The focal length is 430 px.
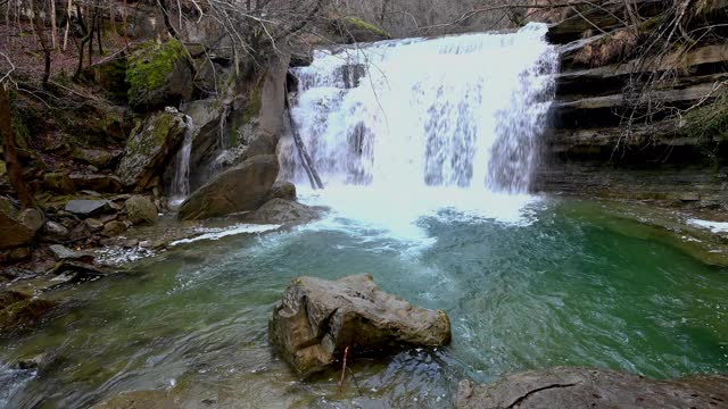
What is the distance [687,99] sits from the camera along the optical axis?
778cm

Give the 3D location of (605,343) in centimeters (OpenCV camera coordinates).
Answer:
(216, 124, 386)

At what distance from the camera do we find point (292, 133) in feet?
38.0

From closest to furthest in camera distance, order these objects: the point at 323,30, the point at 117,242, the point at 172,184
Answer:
the point at 117,242
the point at 172,184
the point at 323,30

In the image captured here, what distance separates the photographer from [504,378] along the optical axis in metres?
2.80

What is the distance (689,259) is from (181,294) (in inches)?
254

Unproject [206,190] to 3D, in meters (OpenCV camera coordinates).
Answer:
(-2.91, -0.26, 7.97)

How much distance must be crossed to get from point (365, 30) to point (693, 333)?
1641 centimetres

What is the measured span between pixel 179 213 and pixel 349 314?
18.5 feet

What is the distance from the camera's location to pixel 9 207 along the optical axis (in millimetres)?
5957

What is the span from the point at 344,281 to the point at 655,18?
4.35 metres

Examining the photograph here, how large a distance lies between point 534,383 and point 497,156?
8.25 meters

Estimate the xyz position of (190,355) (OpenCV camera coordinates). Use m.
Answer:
(-1.50, 1.31, 3.74)

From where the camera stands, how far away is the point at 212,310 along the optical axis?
465cm

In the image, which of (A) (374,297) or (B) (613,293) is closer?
(A) (374,297)

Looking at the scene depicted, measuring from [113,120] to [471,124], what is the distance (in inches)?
319

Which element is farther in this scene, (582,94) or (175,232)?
(582,94)

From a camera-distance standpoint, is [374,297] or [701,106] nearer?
[374,297]

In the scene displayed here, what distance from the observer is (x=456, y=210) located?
28.6 feet

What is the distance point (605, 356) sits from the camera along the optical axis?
12.0 ft

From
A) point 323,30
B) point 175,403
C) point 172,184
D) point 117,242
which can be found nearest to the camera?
point 175,403

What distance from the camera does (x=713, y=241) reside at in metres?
6.07

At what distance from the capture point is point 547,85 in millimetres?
9805
